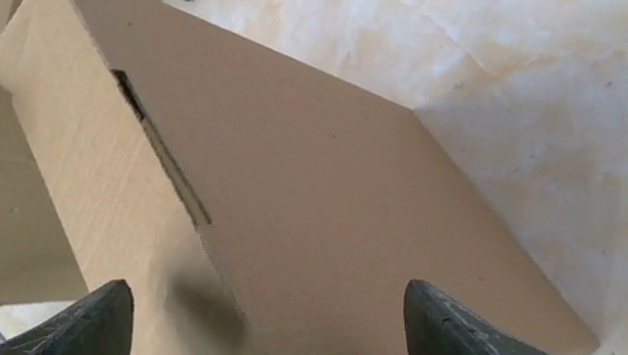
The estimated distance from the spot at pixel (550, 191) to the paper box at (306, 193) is 198mm.
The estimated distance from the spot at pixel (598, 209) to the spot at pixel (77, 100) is 273mm.
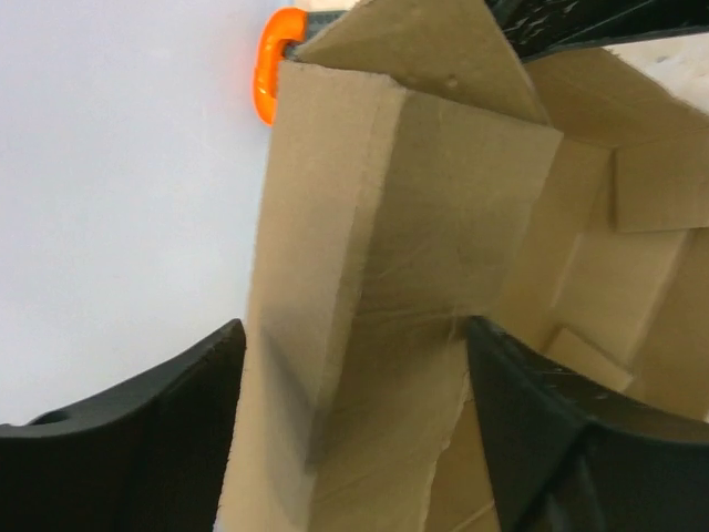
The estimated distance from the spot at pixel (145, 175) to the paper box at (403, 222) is 481mm.
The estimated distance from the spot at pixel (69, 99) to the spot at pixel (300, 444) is 464mm.
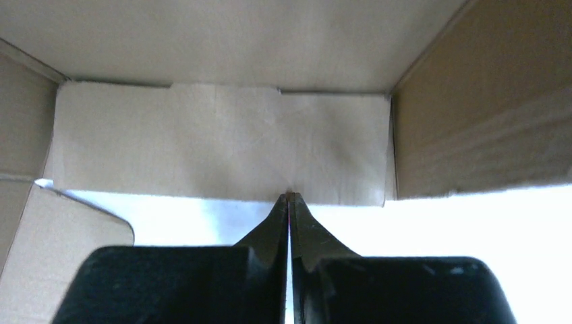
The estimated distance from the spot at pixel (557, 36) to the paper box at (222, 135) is 132mm.
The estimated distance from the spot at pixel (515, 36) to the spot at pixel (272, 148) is 108mm.
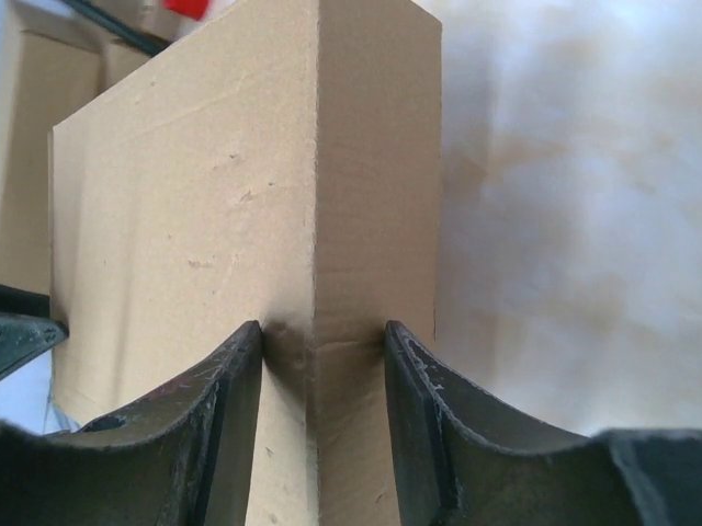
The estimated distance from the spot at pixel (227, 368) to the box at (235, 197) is 72mm.
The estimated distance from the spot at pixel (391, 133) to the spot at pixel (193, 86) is 82mm.
